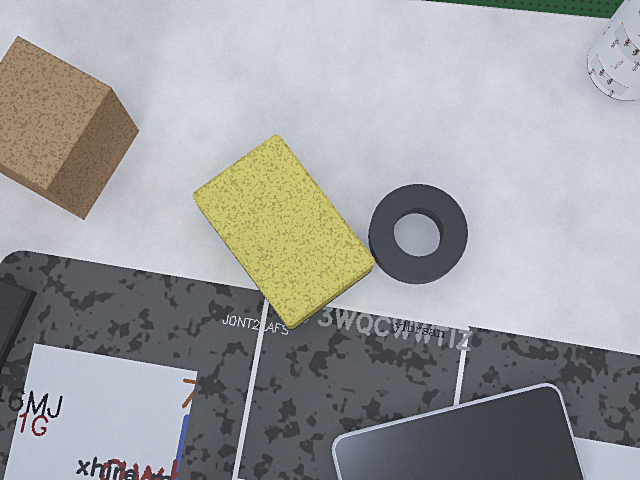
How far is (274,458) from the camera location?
0.593 metres

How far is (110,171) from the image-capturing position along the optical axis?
618 millimetres

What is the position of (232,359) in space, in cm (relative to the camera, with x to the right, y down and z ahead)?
(-5.7, 7.7, 60.4)

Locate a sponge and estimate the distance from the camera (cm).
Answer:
(284, 231), 58.3 cm

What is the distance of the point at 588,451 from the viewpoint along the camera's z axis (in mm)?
594

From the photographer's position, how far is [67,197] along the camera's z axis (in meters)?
0.570

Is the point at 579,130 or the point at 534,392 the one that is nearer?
the point at 534,392

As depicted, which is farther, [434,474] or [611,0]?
[611,0]

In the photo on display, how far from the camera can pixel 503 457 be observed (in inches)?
23.04

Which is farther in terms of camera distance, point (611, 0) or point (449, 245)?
point (611, 0)

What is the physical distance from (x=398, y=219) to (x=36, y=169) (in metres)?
0.230

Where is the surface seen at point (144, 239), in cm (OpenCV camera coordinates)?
(-11.6, 0.0, 61.8)

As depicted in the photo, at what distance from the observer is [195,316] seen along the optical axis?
60.9cm

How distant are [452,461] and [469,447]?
0.045 feet

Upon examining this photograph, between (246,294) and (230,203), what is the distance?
64 millimetres

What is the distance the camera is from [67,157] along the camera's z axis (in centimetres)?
53.8

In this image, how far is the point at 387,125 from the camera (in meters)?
0.632

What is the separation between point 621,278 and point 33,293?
384 millimetres
